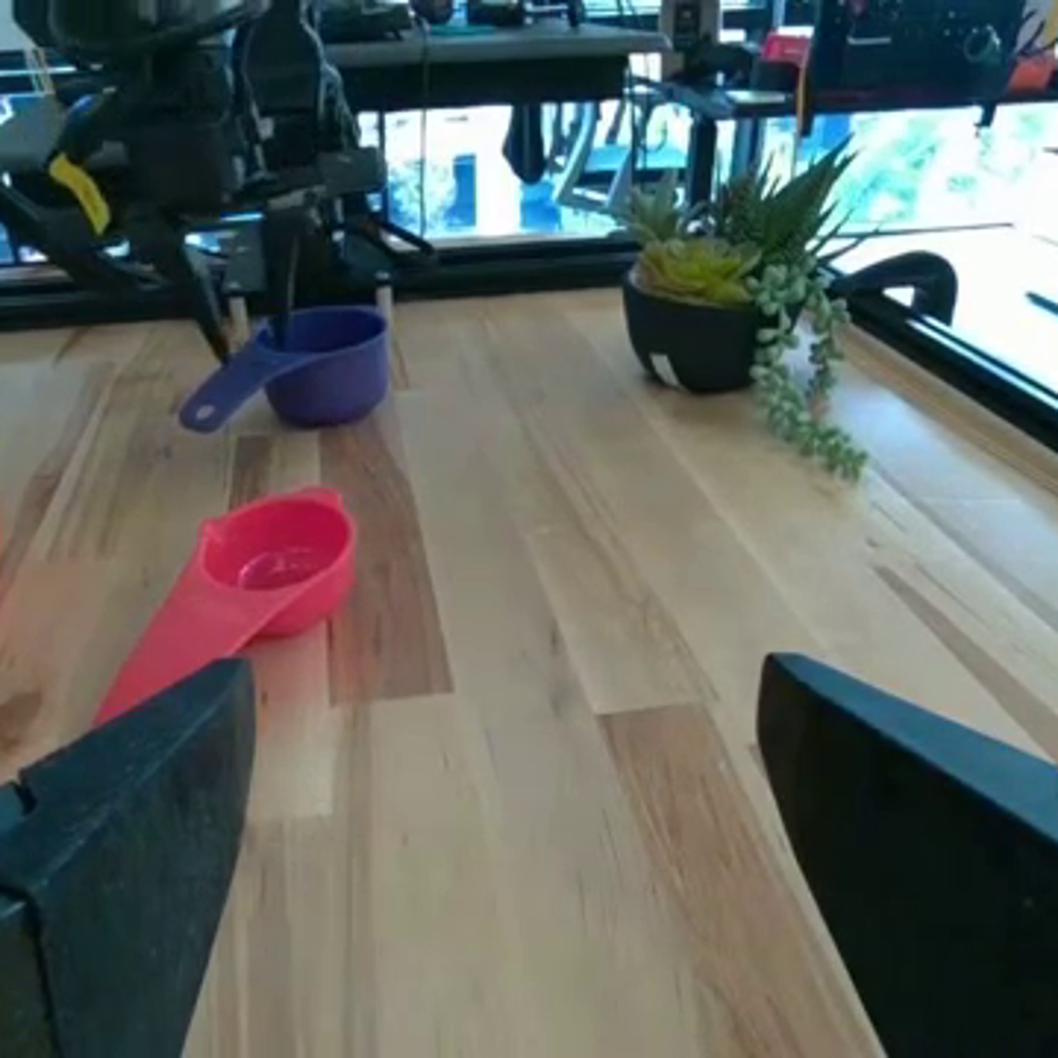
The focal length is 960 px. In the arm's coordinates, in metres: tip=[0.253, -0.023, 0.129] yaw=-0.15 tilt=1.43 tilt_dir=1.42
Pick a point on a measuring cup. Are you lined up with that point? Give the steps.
Measuring cup: at (321, 377)
Spot straight below the gripper: below the image
Gap right in the image ≈ -0.068 m
Gap up in the image ≈ 0.395 m
Image right, in the arm's axes = (cos(yaw), sin(yaw)) = (cos(-0.15), sin(-0.15)) = (0.989, -0.149)
Image up, in the arm's axes = (-sin(yaw), cos(yaw)) = (0.149, 0.989)
Move = gap right × image right + gap up × image up = -0.068 × (0.989, -0.149) + 0.395 × (0.149, 0.989) = (-0.008, 0.401) m
New position = tip + move = (0.253, -0.023) + (-0.008, 0.401) = (0.245, 0.378) m
Distance to move = √((-0.008)² + 0.401²) = 0.401 m
Lined up (within 0.02 m)? 0.401 ≥ 0.02, so no
